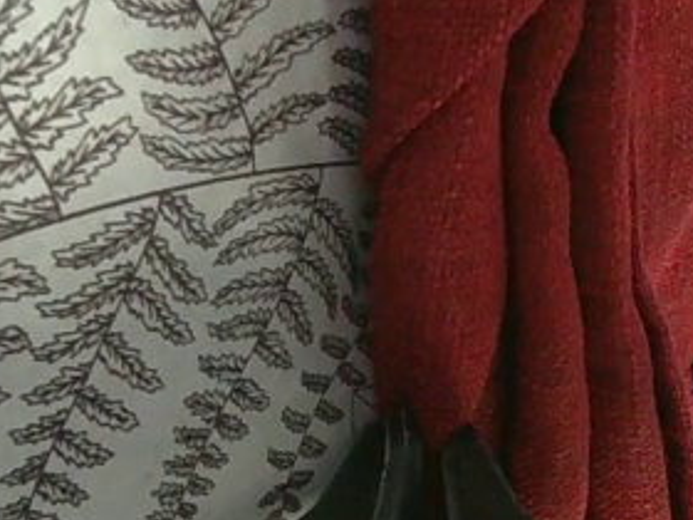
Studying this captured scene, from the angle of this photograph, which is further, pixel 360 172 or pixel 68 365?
pixel 360 172

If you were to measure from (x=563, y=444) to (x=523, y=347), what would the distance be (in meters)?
0.015

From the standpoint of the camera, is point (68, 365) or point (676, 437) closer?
point (68, 365)

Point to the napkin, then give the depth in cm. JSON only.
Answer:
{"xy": [572, 63], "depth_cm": 13.9}

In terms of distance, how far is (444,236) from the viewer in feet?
0.418

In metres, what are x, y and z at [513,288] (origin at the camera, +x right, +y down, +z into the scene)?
(0.023, 0.004, 0.142)

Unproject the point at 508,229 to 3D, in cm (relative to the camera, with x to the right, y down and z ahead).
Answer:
(2.2, -0.4, 13.9)

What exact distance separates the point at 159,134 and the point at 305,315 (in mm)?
35

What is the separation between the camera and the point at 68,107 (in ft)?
0.309

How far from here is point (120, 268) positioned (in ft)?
0.341

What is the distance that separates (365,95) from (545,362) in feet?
0.147

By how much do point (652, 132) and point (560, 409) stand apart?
1.73 inches

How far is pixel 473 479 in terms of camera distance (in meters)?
0.115

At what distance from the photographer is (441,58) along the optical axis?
120mm

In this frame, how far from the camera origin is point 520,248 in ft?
0.457

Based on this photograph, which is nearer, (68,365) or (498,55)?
(68,365)

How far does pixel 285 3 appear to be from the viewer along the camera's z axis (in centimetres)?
11.1

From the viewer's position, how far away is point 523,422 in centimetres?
14.6
